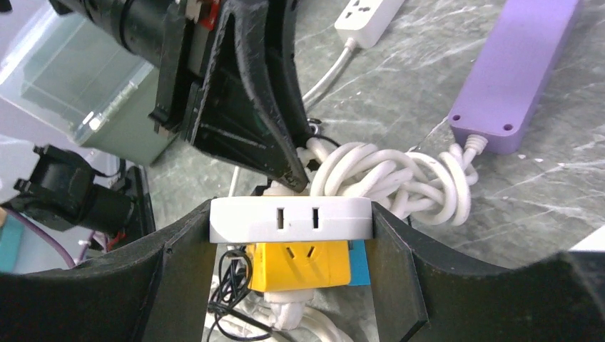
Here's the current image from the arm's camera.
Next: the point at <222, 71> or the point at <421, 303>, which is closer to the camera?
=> point at <421, 303>
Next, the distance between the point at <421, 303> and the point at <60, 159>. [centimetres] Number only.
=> 45.4
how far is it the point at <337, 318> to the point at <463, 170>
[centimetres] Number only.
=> 15.0
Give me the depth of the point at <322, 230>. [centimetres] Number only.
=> 11.2
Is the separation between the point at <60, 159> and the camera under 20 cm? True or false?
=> false
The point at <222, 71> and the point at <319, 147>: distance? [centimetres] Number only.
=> 7.4
